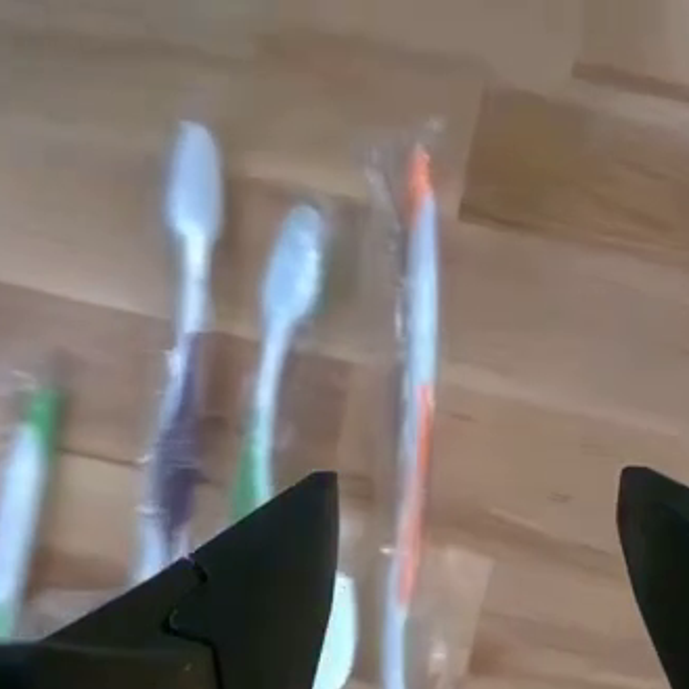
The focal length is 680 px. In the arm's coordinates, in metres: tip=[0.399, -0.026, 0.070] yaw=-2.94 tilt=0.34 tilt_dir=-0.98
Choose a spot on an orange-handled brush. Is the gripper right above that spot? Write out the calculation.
Orange-handled brush: pixel (411, 398)
Where the gripper would land: (502, 432)
Error right in the picture ≈ -0.026 m
Error up in the picture ≈ 0.009 m
Picture right, in the arm's axes = (cos(yaw), sin(yaw)) = (cos(-2.94), sin(-2.94)) = (-0.980, -0.200)
Picture up, in the arm's axes = (-sin(yaw), cos(yaw)) = (0.200, -0.980)
Move = error right · picture right + error up · picture up = -0.026 · (-0.980, -0.200) + 0.009 · (0.200, -0.980) = (0.027, -0.004) m
Goal = tip + move = (0.399, -0.026) + (0.027, -0.004) = (0.426, -0.030) m
Distance to move = √(0.027² + (-0.004)²) = 0.027 m
Lined up (within 0.02 m)? 0.027 ≥ 0.02, so no
